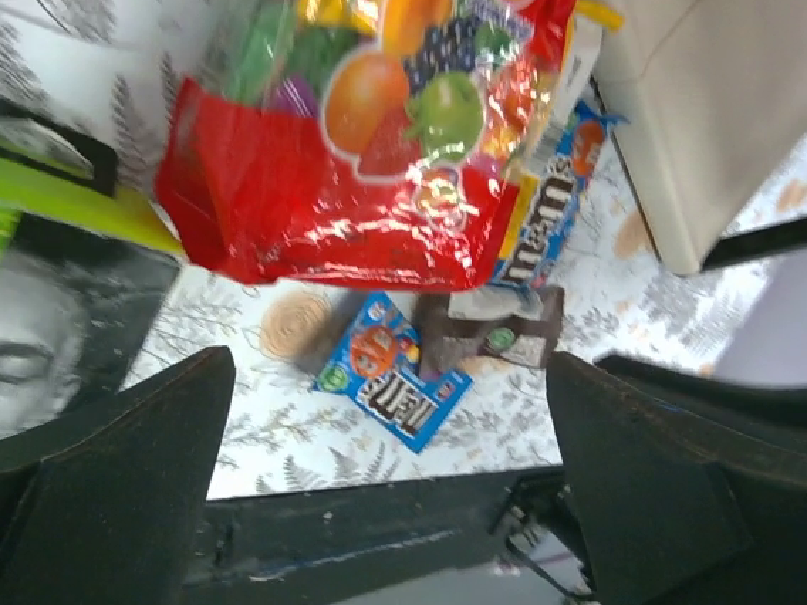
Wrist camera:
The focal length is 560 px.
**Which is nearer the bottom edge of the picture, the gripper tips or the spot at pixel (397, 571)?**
the spot at pixel (397, 571)

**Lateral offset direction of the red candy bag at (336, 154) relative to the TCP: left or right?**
left

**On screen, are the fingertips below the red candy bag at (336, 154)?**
yes

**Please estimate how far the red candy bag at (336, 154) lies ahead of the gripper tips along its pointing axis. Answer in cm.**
7.7

